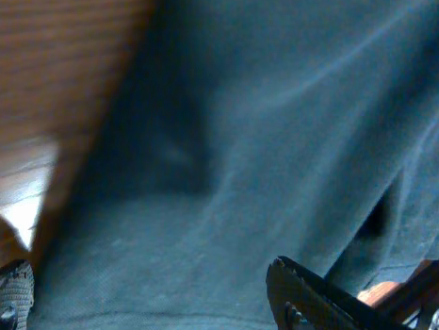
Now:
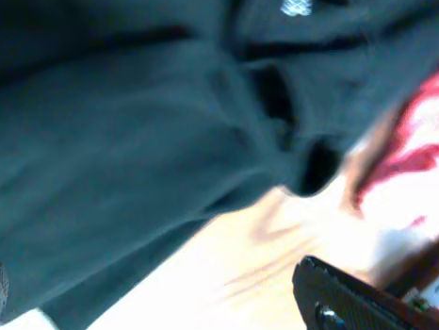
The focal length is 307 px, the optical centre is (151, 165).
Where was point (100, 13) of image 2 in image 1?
out of view
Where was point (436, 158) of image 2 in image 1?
out of view
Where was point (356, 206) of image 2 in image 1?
out of view
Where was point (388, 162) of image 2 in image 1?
out of view
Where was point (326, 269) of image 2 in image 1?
on the gripper
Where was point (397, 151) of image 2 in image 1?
out of view
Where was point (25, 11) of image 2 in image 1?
out of view
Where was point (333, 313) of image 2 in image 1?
on the gripper
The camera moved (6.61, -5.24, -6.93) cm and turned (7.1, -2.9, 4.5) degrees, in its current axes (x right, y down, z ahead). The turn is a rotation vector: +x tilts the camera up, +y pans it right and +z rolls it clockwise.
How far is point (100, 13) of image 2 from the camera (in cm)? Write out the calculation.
Match in image 1: out of view, so can't triangulate
Depth by eye: about 16.4 cm
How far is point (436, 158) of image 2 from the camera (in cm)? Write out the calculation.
Match in image 1: out of view, so can't triangulate
Depth by eye: about 28.7 cm
